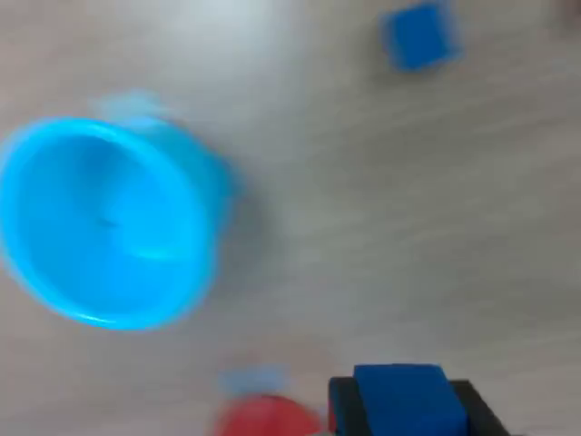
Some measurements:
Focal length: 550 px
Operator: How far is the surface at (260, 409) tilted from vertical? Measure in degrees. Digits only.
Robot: 1
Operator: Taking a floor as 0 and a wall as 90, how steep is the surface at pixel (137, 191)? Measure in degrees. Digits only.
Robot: 2
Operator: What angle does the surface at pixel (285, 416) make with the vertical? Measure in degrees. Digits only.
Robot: 4
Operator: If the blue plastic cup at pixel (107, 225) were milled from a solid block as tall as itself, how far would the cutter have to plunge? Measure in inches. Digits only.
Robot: 2.9
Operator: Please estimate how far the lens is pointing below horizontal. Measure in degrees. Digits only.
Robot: 69
